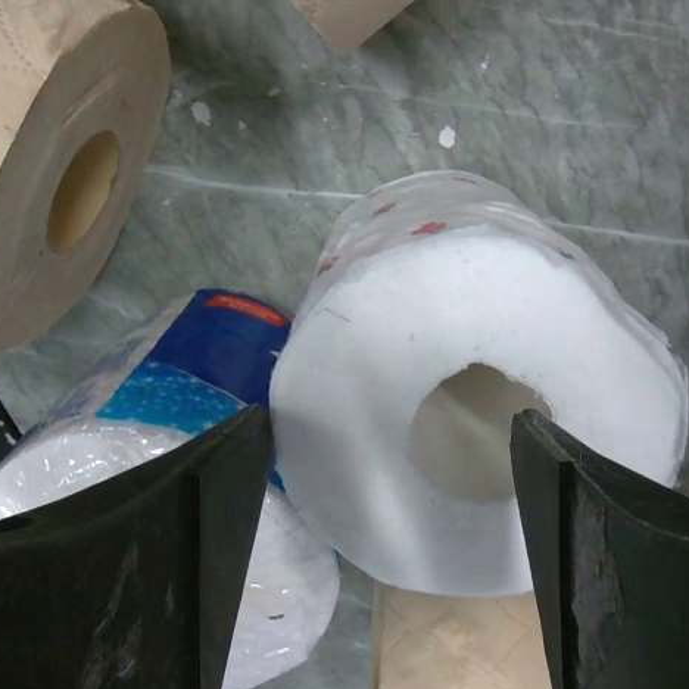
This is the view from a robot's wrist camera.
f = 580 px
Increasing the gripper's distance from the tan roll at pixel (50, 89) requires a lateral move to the right.
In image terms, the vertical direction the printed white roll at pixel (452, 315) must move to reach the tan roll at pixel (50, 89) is up.
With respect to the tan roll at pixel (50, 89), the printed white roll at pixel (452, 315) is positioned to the right in the frame.
